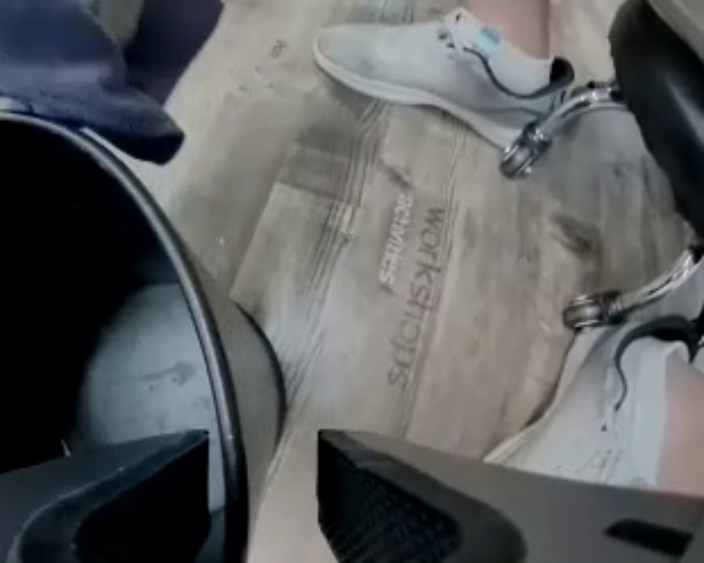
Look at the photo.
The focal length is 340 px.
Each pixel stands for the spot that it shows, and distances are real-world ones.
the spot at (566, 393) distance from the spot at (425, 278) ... 174 millimeters.
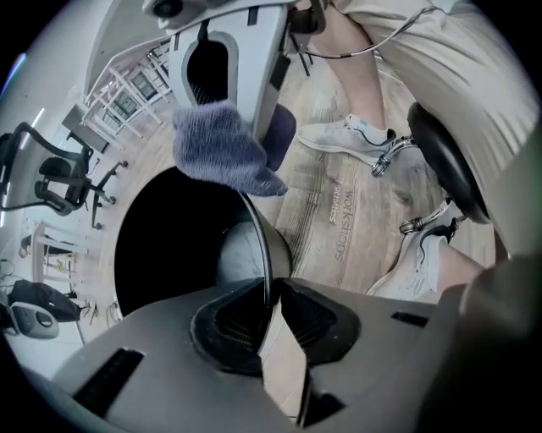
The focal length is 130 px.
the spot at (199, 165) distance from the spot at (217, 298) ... 78 millimeters.
